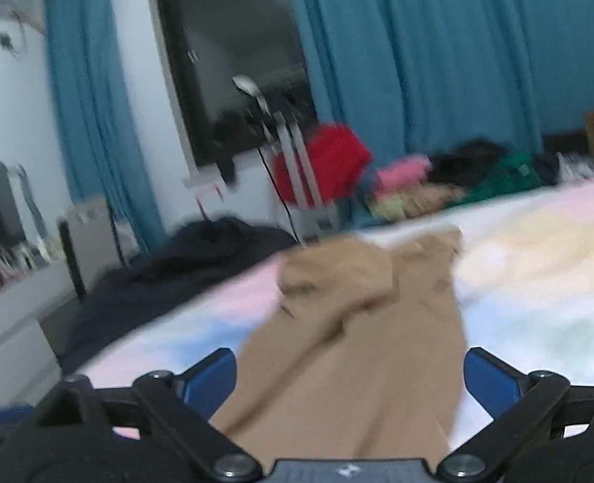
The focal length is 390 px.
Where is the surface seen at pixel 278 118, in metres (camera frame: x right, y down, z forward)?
(-0.065, -0.392, 1.215)

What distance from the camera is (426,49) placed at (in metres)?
1.51

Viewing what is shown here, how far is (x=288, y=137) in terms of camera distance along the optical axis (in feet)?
4.00

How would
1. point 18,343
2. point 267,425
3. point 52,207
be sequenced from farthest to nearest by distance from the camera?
point 52,207 → point 18,343 → point 267,425

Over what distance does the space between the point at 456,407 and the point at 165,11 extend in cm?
233.3

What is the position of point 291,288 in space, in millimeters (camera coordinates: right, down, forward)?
(-8, 63, 525)

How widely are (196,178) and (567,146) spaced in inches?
71.90

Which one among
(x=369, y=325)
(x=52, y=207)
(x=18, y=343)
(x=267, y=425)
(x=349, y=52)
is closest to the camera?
(x=267, y=425)

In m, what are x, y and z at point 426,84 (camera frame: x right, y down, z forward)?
(0.542, -0.692, 1.543)

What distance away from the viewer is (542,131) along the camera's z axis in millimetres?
1514

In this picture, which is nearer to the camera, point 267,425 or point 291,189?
point 267,425

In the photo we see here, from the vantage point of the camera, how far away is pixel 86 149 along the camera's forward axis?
1.95 meters

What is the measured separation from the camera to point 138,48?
73.31 inches

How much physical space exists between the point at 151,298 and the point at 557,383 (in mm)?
669

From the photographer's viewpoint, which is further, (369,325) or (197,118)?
(197,118)

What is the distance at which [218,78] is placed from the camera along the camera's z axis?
1.95 m

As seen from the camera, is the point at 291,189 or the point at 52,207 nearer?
the point at 291,189

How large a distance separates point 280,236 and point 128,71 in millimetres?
1715

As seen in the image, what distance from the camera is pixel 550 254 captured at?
1.565 ft

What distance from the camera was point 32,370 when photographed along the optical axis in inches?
40.43

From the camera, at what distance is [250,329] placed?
0.54 metres

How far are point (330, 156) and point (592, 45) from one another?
57.89 inches

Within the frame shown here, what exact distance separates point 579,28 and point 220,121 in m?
1.92
